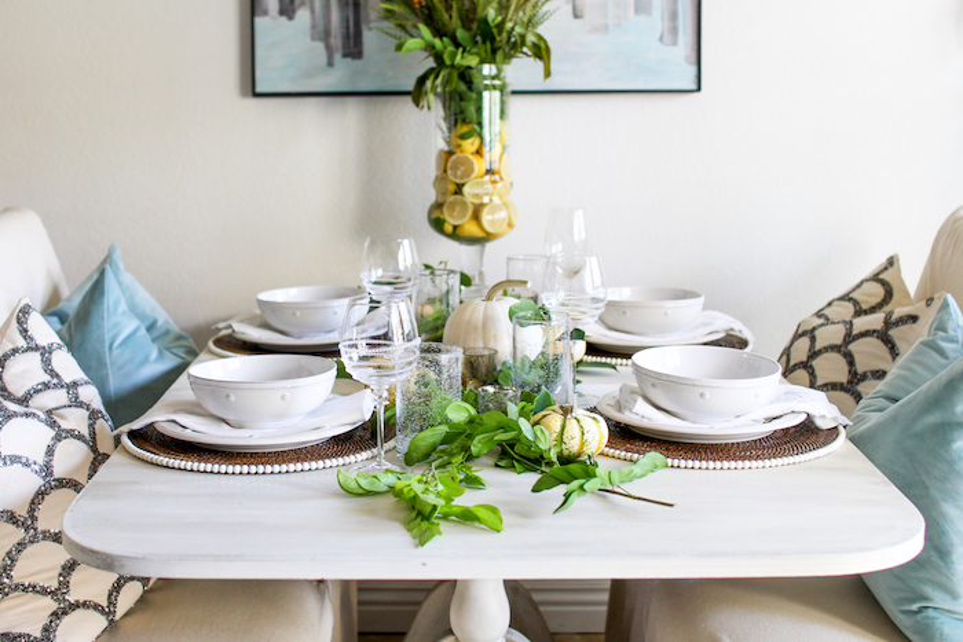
need width of the tall glass vase at 475,167
a: 9 cm
b: 14 cm
=> b
What is the longest measurement of the white dinner plate at 695,429?
a: 13 cm
b: 28 cm
c: 6 cm
d: 3 cm
=> b
Okay, and how long is the tall glass vase at 475,167?
a: 23 cm
b: 46 cm
c: 32 cm
d: 16 cm
=> b
What is the longest measurement of the round woven charger at 253,462?
a: 17 cm
b: 12 cm
c: 24 cm
d: 35 cm
=> d
Let me know the depth of the tall glass vase at 475,167.
a: 149 cm
b: 247 cm
=> b
